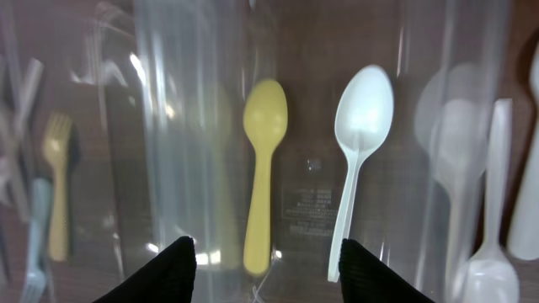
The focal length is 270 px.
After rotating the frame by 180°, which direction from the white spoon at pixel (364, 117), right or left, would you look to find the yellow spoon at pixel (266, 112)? right
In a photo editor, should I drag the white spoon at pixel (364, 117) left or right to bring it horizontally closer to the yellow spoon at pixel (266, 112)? left
